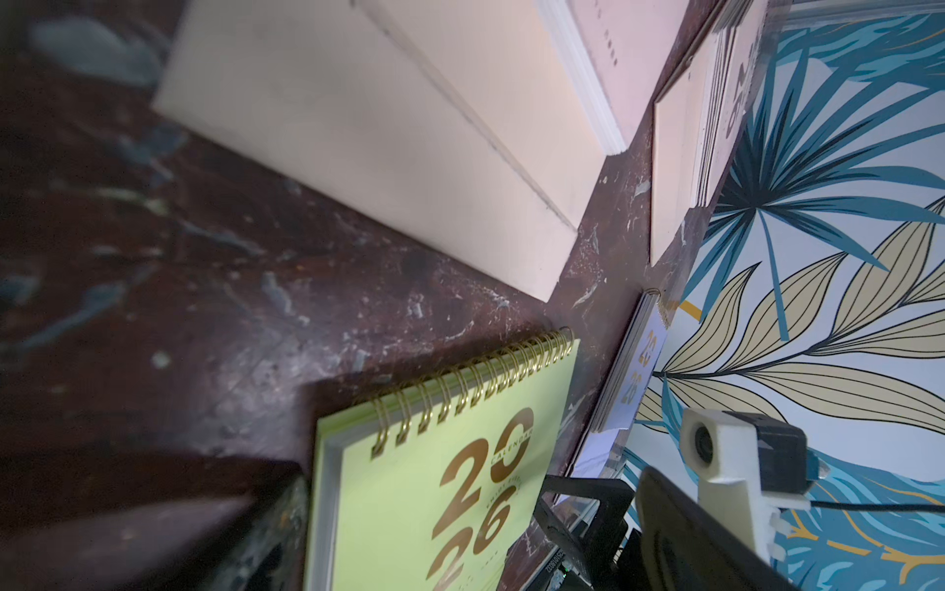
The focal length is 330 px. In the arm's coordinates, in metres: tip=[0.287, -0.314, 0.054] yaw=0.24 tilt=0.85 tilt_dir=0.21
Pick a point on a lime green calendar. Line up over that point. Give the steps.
Lime green calendar: at (431, 460)
Where the gripper would land: (423, 439)
Offset right in the picture ≈ 0.002 m
Offset up in the picture ≈ -0.013 m
Picture right, in the arm's axes = (cos(yaw), sin(yaw)) = (cos(0.24), sin(0.24)) = (0.971, 0.238)
Picture up, in the arm's axes = (-sin(yaw), cos(yaw)) = (-0.238, 0.971)
Move = offset right × picture right + offset up × picture up = 0.002 × (0.971, 0.238) + (-0.013) × (-0.238, 0.971) = (0.005, -0.012) m
New position = tip + move = (0.287, -0.314) + (0.005, -0.012) = (0.292, -0.326) m
Length of the move = √(0.005² + (-0.012)²) = 0.013 m
Lined up already (within 0.02 m)? 0.013 < 0.02, so yes
